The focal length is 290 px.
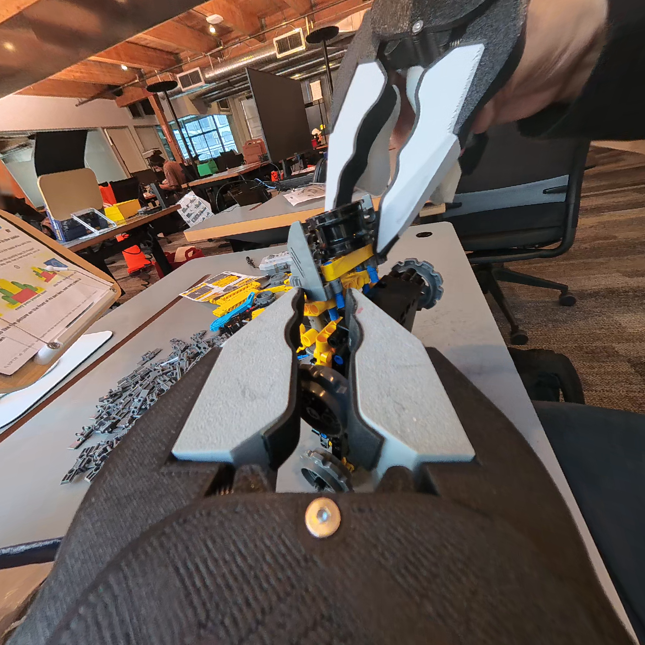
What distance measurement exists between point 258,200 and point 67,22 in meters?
4.911

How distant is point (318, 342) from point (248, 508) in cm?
9.0

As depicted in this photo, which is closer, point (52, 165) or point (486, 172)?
point (486, 172)

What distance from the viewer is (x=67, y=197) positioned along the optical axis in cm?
160.0

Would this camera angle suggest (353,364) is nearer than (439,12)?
Yes

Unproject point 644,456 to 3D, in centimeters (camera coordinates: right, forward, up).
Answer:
(30.5, 26.9, -12.7)

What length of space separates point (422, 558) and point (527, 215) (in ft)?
4.390

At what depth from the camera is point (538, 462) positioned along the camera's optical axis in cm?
6.2

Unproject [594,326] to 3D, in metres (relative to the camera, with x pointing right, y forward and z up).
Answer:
(1.142, 1.189, -0.017)

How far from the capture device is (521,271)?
165.7 cm

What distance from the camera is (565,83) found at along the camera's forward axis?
17.7 centimetres

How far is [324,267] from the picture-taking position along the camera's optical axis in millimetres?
133

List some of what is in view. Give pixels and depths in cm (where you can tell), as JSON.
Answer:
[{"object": "grey table", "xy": [464, 309], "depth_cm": 36.9}, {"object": "office chair", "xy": [520, 206], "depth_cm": 105.2}, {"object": "grey toothed wheel", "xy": [424, 283]}, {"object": "instruction board", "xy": [33, 291], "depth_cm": 42.3}]

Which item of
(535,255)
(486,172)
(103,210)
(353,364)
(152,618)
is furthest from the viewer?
(103,210)

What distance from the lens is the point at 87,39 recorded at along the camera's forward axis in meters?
3.558

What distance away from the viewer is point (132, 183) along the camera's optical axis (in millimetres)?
3894

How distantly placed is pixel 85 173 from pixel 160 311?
171.2 centimetres

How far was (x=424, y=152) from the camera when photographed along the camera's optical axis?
0.450ft
